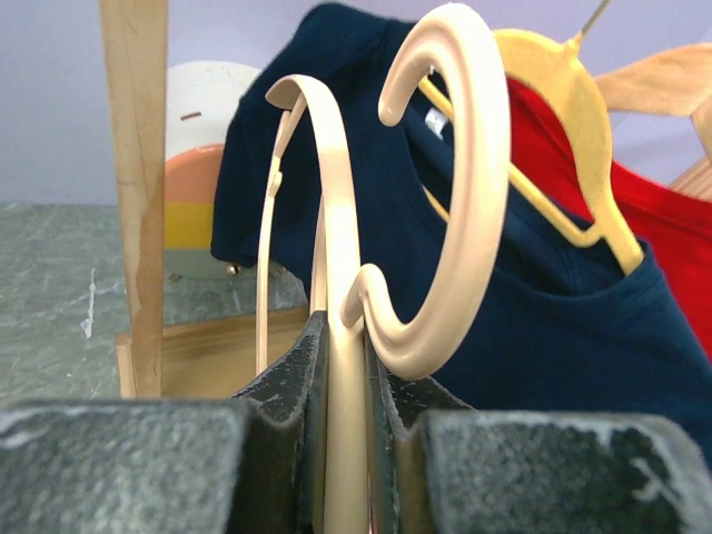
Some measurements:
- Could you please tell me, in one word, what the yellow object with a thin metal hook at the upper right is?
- Hanger
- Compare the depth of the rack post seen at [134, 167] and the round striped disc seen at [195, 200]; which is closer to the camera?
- The rack post.
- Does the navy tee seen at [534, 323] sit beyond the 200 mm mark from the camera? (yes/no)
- Yes.
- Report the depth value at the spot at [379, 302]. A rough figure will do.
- 98 mm.
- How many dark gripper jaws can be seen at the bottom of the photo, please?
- There are two dark gripper jaws.
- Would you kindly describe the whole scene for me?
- A gripper with two dark jaws is holding a cream-coloured hanger up close to the camera. Behind it, navy and red fabric hangs beside a light wooden frame, with a yellow hanger in the navy garment. In the background there are a greyish floor, a pale wall and a rounded object with white, orange and yellow bands.
